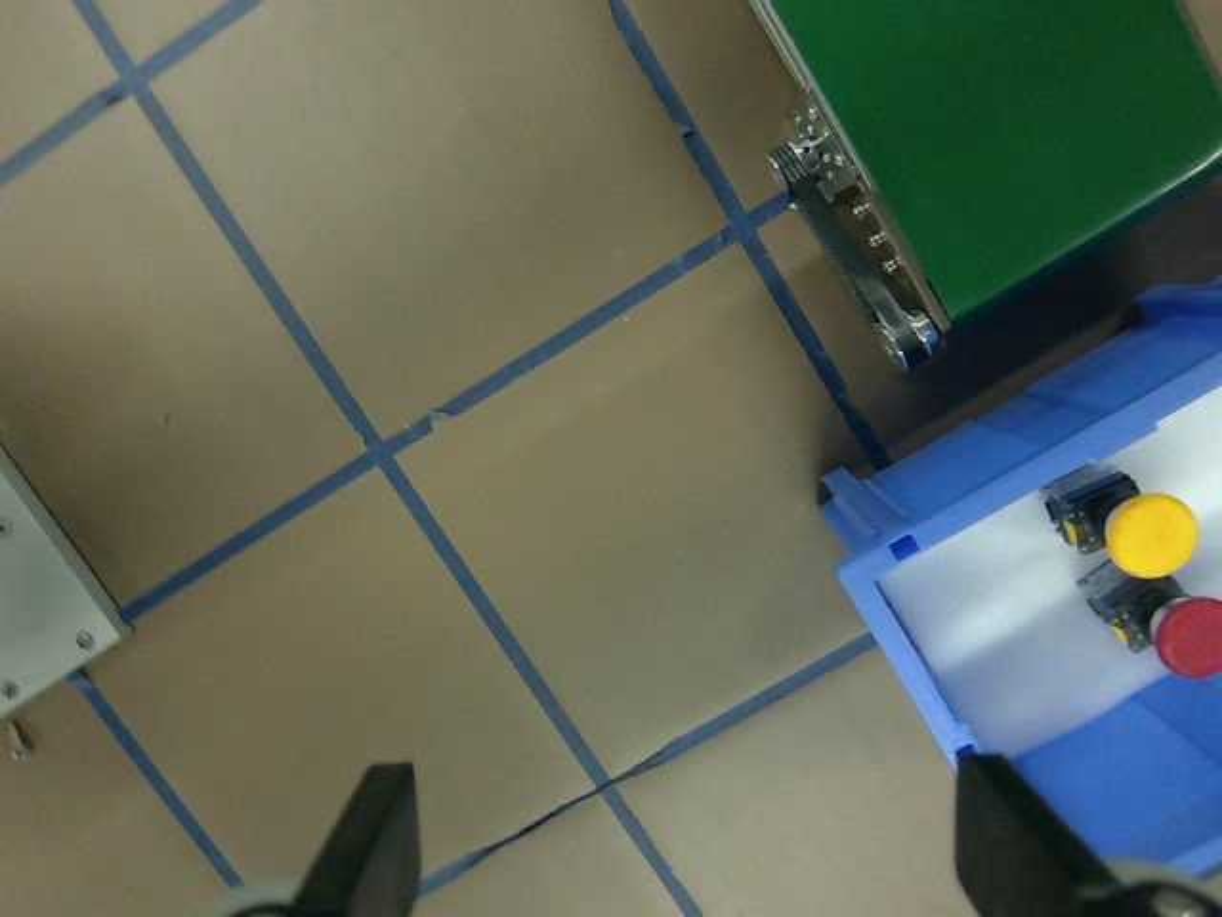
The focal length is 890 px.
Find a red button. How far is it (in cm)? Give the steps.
Pixel: (1188, 635)
Edge pixels: (1187, 598), (1187, 677)
Size in pixels = 677 - 598 = 79 px
Physical size ≈ 3.6 cm
Depth = focal length × physical size / size in pixels = 890 × 3.6 / 79 = 40.6 cm
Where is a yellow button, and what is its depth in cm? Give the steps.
Pixel: (1152, 533)
Edge pixels: (1152, 493), (1152, 577)
Size in pixels = 577 - 493 = 84 px
Physical size ≈ 3.8 cm
Depth = focal length × physical size / size in pixels = 890 × 3.8 / 84 = 40.3 cm
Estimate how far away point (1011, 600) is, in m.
0.47
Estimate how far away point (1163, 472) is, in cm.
46.1
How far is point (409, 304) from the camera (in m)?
0.49
